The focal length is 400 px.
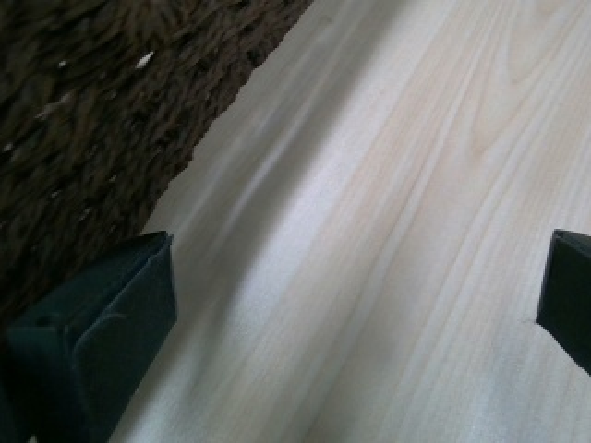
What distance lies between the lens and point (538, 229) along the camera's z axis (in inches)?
5.52

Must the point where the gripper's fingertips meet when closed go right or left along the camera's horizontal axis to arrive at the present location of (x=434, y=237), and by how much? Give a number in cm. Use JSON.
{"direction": "right", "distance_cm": 3.3}

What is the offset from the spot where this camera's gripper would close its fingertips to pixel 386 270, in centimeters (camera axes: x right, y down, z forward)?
(1.5, 0.9, 2.0)

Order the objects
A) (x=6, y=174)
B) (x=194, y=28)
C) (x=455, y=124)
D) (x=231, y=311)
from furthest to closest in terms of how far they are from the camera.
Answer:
(x=455, y=124)
(x=231, y=311)
(x=194, y=28)
(x=6, y=174)

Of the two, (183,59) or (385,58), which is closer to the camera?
(183,59)

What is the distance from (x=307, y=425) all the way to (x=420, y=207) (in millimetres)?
80

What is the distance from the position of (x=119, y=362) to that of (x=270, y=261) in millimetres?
67

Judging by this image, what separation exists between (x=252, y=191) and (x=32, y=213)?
0.220ft

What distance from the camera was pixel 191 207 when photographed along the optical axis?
13.6 centimetres

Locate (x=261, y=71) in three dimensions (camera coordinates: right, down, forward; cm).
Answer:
(-1.3, -5.8, 15.5)

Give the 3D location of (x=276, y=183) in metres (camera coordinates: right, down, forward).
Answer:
(-0.006, -0.013, 0.141)

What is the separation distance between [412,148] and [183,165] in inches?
3.27

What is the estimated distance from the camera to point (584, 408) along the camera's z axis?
0.121 meters

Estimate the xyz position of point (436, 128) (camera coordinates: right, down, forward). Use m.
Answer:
(0.055, -0.036, 0.151)

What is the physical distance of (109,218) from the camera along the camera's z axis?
11.2 cm

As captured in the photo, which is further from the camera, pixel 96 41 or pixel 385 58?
pixel 385 58

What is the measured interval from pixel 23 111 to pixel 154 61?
0.035m

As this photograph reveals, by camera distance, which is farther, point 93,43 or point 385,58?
point 385,58

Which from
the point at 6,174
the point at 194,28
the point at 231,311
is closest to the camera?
the point at 6,174

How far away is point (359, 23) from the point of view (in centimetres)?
16.6

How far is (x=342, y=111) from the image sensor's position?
0.151m

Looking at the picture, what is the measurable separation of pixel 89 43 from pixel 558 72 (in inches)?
6.94

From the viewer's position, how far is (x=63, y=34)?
0.073 meters

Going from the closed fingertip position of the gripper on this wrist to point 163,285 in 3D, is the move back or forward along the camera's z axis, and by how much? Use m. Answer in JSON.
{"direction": "back", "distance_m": 0.027}

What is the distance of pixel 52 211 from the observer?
9.1 cm

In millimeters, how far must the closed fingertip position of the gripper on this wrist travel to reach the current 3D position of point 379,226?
29

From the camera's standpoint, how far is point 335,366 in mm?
123
